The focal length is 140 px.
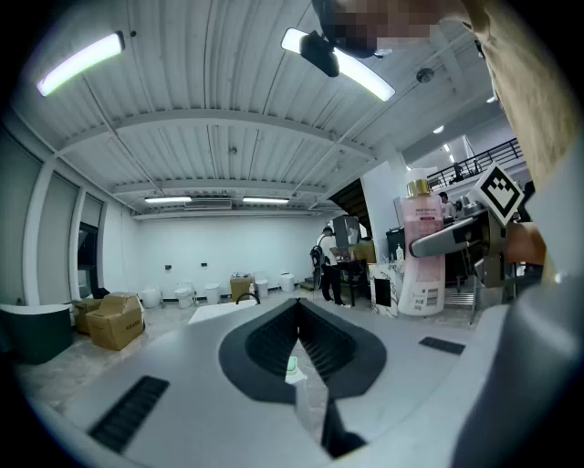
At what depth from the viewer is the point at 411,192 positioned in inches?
6.90

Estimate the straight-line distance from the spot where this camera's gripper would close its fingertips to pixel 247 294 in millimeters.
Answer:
1149

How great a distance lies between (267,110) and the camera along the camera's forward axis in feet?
4.450

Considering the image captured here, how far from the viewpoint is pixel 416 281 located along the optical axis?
6.36 inches

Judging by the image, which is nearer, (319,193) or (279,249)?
(319,193)

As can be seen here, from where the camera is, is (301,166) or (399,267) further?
(301,166)

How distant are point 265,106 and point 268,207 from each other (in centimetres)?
331.8

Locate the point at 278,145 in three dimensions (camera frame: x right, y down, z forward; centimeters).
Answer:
(-27.3, -142.4, 204.7)

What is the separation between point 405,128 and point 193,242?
553.7 cm

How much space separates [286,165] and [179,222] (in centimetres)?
351.0

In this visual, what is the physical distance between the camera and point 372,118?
1508mm

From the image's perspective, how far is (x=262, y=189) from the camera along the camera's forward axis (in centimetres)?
303.3

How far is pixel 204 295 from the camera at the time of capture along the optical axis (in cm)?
332.3

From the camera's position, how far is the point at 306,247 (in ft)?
16.007

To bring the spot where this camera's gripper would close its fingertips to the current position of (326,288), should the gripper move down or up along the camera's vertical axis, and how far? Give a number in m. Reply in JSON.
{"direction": "down", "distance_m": 1.075}

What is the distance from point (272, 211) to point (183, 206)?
259.6cm

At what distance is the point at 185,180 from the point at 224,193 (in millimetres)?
1048

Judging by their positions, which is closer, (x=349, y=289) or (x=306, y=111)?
(x=306, y=111)

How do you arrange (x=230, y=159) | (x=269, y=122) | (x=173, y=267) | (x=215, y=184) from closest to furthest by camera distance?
(x=269, y=122) < (x=230, y=159) < (x=215, y=184) < (x=173, y=267)

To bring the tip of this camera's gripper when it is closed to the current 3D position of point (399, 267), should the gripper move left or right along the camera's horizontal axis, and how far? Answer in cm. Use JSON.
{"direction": "right", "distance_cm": 145.5}

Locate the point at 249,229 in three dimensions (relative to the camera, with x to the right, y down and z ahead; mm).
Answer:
(-1440, -71, 4211)

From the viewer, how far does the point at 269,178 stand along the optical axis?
300.1 centimetres

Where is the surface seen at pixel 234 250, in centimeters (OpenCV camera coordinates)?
(-181.2, 56.4, 392.2)

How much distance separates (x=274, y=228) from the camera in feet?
14.887

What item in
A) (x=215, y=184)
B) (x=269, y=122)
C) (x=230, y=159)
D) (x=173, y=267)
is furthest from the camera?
(x=173, y=267)

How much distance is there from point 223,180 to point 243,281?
2392mm

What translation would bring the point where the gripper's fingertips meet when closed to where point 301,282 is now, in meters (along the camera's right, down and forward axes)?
(0.201, 1.643, 4.325)
